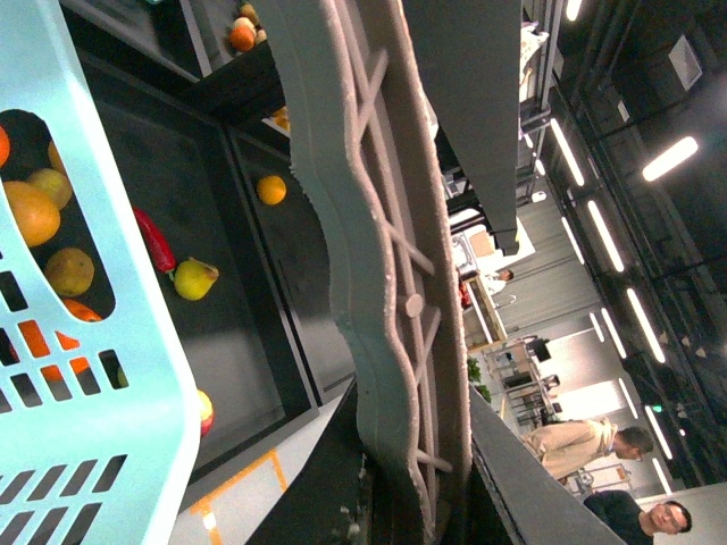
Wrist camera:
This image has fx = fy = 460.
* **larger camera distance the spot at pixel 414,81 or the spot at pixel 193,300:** spot at pixel 193,300
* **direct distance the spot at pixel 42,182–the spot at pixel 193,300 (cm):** 30
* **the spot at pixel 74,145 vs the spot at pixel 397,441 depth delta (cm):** 14
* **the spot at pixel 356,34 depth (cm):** 6
